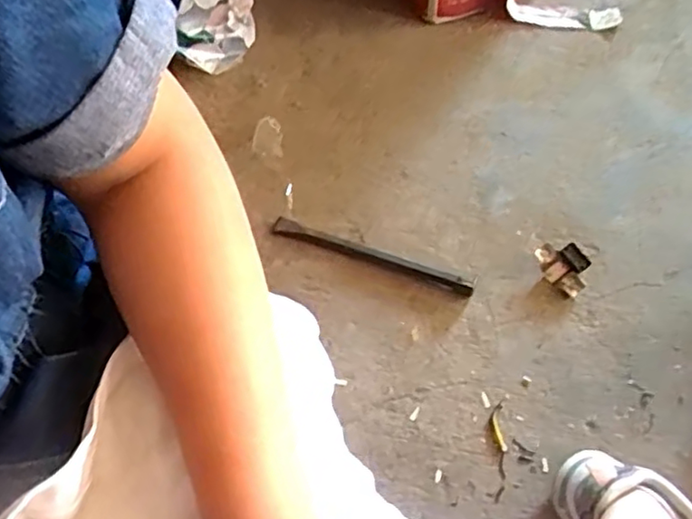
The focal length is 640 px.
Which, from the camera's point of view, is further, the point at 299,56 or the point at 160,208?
the point at 299,56

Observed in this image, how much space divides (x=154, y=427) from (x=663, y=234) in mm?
692

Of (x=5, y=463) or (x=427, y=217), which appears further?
(x=427, y=217)

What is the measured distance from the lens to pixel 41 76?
0.772 ft

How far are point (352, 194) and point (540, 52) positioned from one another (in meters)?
0.380

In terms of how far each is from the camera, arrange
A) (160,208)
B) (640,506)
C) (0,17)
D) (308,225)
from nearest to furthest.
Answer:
1. (0,17)
2. (160,208)
3. (640,506)
4. (308,225)

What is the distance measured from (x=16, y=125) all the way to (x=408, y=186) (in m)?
0.664

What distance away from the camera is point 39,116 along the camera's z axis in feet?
0.812

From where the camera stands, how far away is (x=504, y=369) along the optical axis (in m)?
0.743

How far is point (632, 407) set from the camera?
0.706 metres

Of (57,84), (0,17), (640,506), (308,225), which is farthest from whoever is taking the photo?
(308,225)

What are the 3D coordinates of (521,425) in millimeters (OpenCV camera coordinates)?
(196, 185, 709)

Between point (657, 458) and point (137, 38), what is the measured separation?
2.195 ft

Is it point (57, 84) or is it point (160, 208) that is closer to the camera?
point (57, 84)

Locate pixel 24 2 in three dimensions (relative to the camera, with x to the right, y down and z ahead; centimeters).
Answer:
(-10.5, -8.5, 21.4)

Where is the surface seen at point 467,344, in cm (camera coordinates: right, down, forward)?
(14.7, 10.2, 76.4)

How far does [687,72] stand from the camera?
91.2cm

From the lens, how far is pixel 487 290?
783 mm

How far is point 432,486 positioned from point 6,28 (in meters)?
0.610

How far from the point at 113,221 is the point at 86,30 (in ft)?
0.332

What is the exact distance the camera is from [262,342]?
0.995 feet

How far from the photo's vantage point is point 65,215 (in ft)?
1.260

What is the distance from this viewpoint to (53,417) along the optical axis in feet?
1.059
